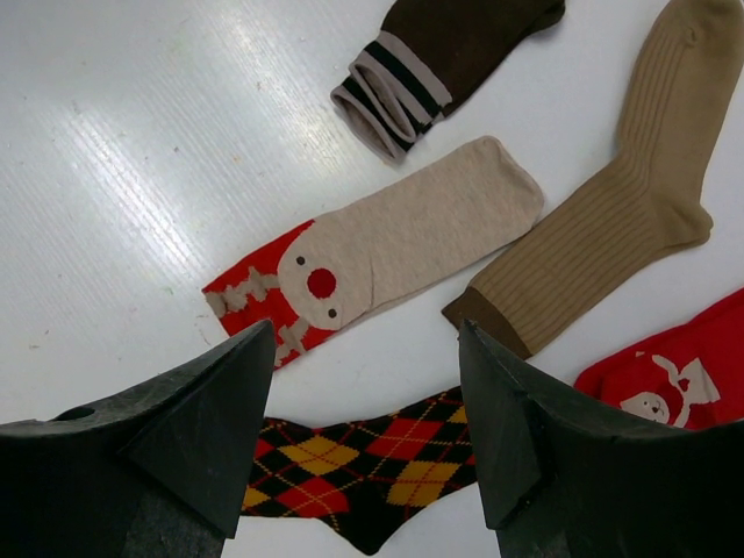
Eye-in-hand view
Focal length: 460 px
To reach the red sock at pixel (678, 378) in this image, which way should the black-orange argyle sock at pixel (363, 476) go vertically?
up
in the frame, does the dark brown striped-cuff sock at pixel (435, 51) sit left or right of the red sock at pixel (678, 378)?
left
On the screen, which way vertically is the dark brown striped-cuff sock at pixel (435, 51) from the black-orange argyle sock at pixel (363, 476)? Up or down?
up
